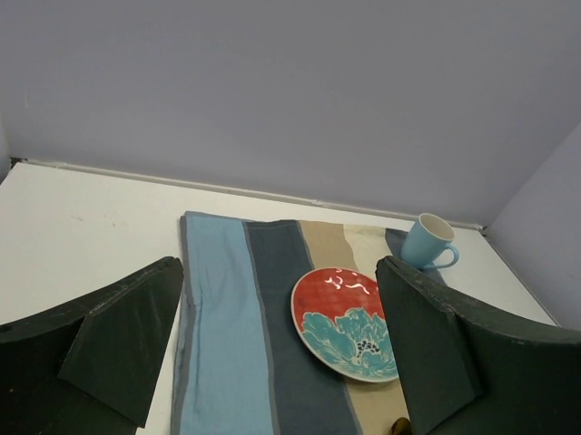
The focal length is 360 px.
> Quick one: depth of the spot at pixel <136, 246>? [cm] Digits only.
57
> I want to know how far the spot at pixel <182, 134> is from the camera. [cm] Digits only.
69
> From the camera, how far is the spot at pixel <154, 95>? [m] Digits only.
0.63
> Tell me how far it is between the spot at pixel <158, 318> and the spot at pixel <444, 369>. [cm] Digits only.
9
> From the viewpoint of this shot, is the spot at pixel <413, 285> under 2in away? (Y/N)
N
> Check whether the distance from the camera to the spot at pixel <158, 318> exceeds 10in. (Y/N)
N
